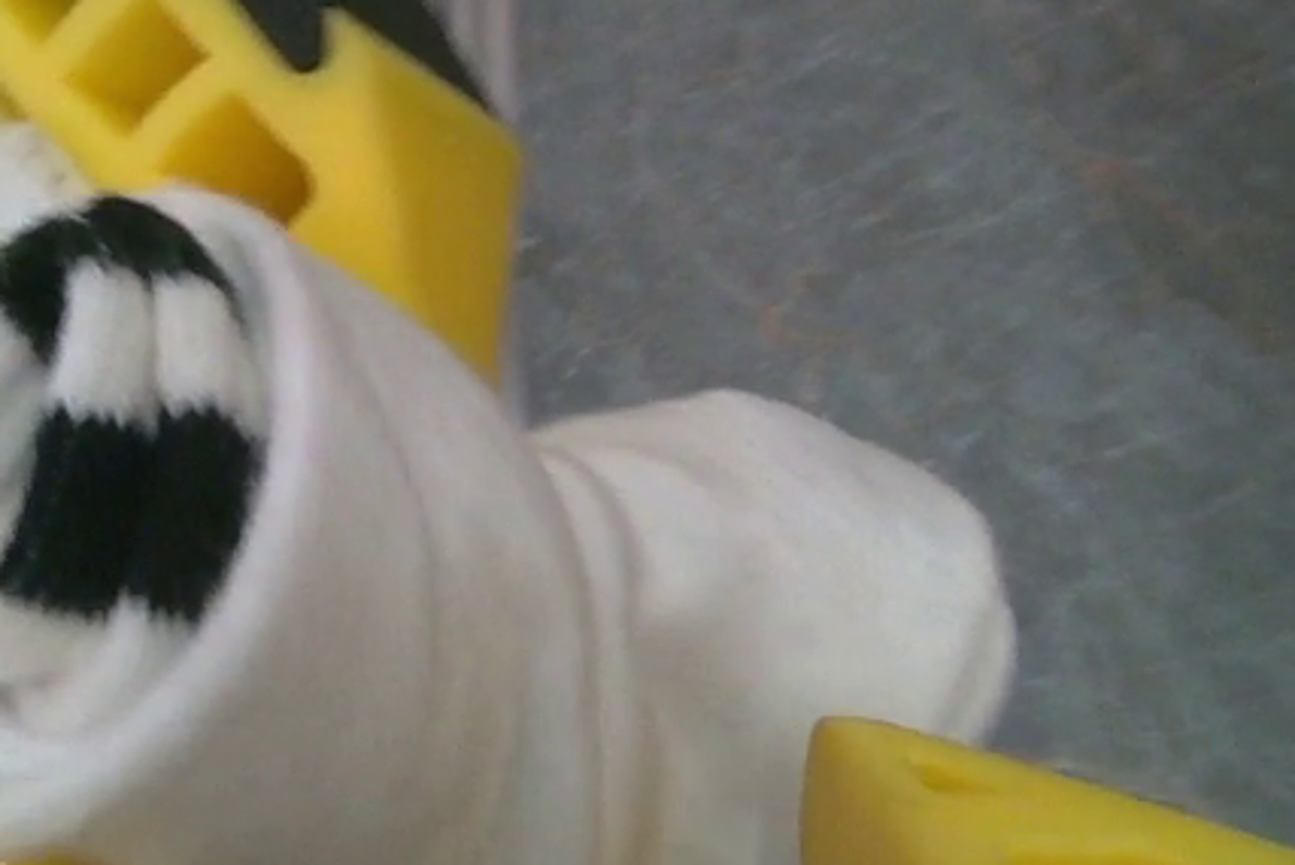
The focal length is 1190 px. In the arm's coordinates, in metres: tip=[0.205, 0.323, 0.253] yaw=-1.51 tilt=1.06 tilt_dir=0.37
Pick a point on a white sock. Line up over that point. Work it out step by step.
White sock: at (453, 717)
Spot straight below the gripper: (499, 776)
Error right in the image ≈ 0.010 m (as if seen from straight overhead; perspective puts the point's pixel left of the landing spot)
Error up in the image ≈ -0.001 m
Image right, in the arm's axes = (cos(yaw), sin(yaw)) = (cos(-1.51), sin(-1.51)) = (0.061, -0.998)
Image up, in the arm's axes = (-sin(yaw), cos(yaw)) = (0.998, 0.061)
Move = error right · image right + error up · image up = 0.010 · (0.061, -0.998) + (-0.001) · (0.998, 0.061) = (0.000, -0.010) m
Goal = tip + move = (0.205, 0.323) + (0.000, -0.010) = (0.205, 0.313) m
Length of the move = √(0.000² + (-0.010)²) = 0.010 m
Already lined up (within 0.02 m)? 0.010 < 0.02, so yes
